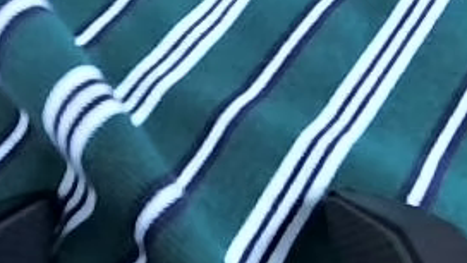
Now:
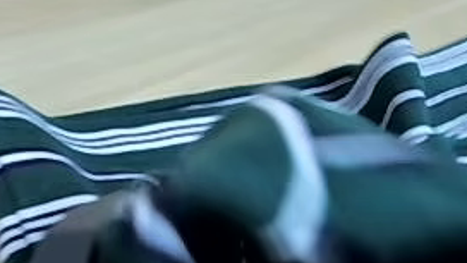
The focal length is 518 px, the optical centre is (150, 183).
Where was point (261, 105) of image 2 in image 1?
moved
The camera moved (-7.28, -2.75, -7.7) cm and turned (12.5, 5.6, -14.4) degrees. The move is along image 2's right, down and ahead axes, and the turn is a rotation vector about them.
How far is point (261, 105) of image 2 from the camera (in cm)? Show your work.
Match in image 1: it moved, so can't triangulate
Estimated depth: about 7.3 cm
